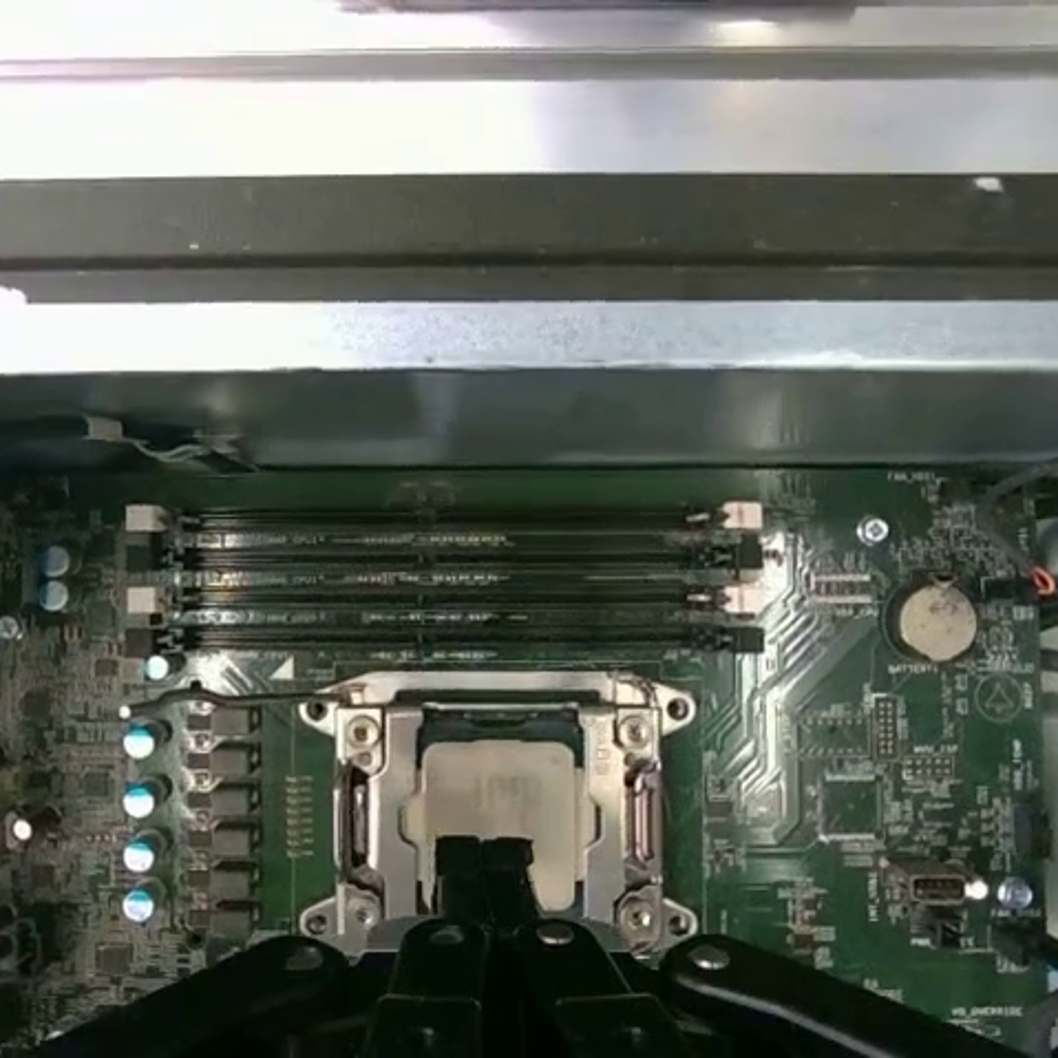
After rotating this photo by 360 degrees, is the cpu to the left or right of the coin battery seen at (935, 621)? Left
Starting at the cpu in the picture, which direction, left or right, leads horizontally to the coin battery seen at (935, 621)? Right
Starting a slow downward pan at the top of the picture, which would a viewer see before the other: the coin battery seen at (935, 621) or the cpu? The coin battery
